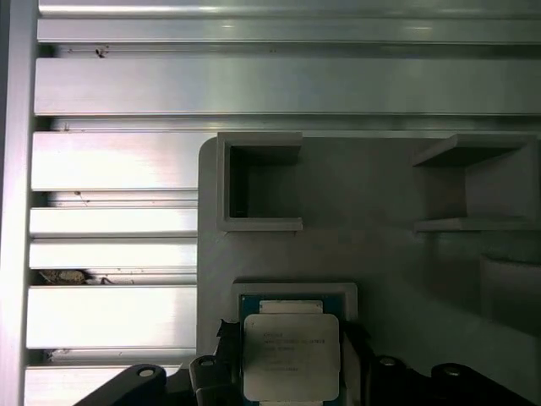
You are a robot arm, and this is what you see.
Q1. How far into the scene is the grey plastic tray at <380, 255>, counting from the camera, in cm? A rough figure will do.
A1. about 17 centimetres

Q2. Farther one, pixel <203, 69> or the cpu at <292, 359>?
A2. pixel <203, 69>

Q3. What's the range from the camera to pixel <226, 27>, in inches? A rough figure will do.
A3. about 7 inches

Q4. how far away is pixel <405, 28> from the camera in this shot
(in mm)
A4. about 180 millimetres

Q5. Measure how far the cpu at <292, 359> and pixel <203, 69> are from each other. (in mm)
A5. about 150 millimetres

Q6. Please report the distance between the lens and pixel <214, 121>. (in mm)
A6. about 176 millimetres

